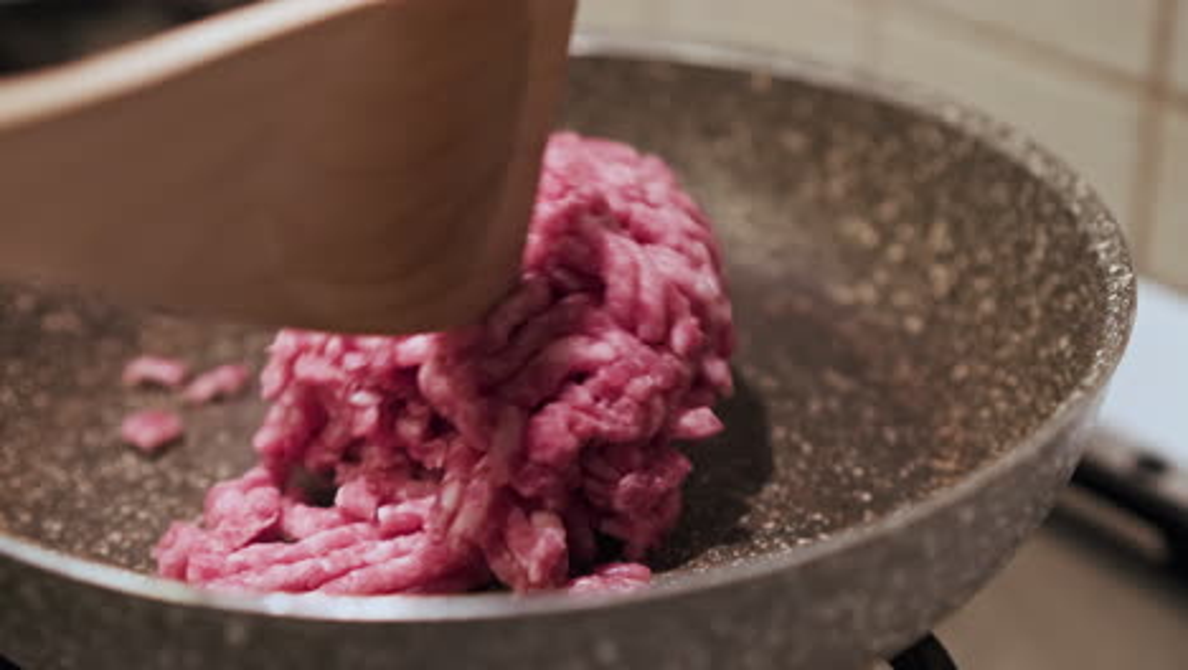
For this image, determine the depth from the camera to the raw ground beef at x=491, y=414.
Around 43 centimeters.

